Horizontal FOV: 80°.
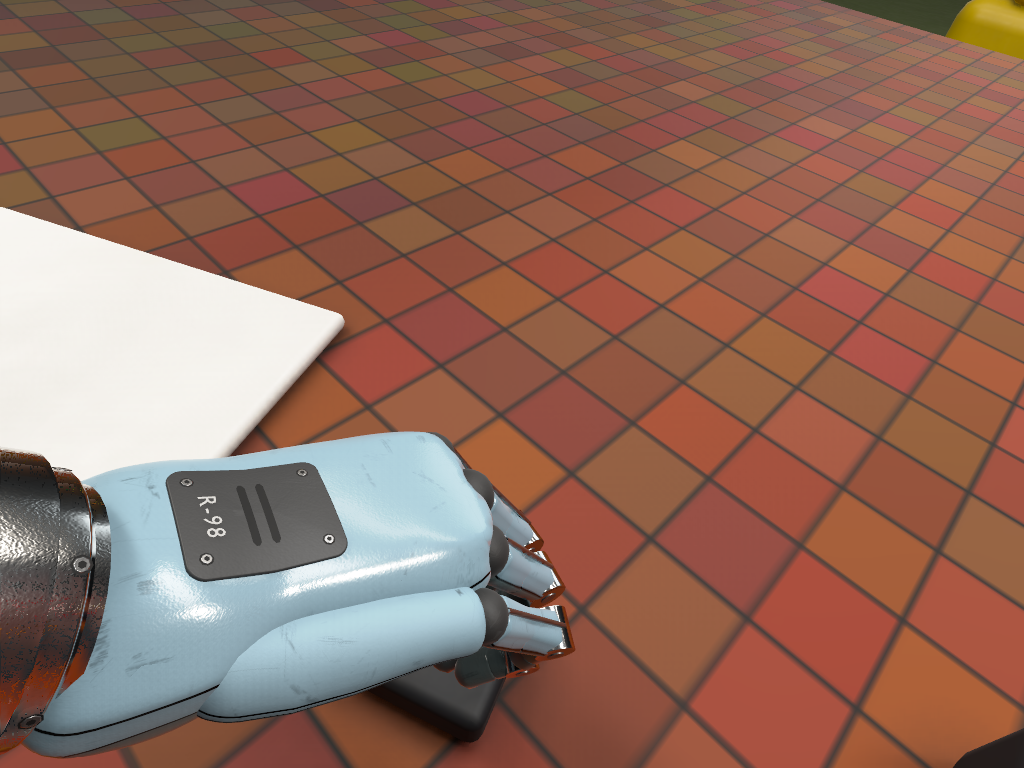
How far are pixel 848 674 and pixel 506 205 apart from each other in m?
0.608

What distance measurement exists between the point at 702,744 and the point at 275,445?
359 millimetres

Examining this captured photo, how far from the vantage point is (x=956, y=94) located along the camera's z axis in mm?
1317

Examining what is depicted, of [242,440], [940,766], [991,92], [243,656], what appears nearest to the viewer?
[243,656]

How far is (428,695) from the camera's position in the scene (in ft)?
1.074

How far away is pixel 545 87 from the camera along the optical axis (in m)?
1.084

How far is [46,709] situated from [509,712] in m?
0.287

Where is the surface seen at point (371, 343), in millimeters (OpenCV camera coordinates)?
(-132, -38, 567)

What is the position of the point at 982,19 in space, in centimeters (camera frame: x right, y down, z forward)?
(332.3, -257.4, 428.0)

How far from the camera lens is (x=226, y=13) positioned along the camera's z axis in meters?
1.184

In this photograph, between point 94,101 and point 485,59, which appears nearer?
point 94,101

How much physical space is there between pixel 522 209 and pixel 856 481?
1.598 ft

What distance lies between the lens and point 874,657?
0.405 m

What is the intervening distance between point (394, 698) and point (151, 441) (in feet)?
0.856

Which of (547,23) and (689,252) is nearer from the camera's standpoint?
(689,252)

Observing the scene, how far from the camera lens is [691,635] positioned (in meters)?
0.402

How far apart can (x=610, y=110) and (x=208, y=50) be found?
2.285ft

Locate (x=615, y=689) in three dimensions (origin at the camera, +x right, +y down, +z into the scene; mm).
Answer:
(64, 188, 373)

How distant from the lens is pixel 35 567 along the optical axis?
0.371ft

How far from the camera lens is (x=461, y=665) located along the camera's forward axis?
0.242 meters

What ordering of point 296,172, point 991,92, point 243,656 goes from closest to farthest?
point 243,656 → point 296,172 → point 991,92

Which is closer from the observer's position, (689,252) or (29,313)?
(29,313)

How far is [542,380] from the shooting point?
557mm
